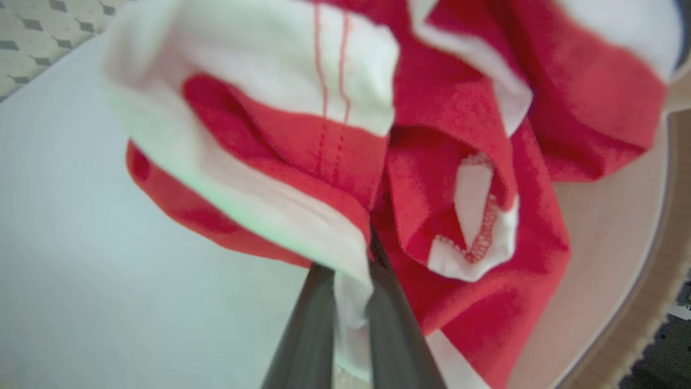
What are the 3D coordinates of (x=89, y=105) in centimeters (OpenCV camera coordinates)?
(-13.1, -5.2, 12.5)

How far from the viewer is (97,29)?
0.119m

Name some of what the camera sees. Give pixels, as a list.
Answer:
- clothing (459, 134)

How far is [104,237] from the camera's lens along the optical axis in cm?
13.1

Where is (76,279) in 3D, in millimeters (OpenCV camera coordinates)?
(-143, 38, 131)

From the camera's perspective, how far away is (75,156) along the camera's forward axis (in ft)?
0.412

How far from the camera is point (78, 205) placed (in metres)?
0.128

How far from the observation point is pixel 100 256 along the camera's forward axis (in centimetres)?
13.1

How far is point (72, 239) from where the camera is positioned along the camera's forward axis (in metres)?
0.129

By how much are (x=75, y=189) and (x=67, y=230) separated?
0.022 meters

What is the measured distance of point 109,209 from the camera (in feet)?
0.429

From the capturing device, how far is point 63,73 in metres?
0.117
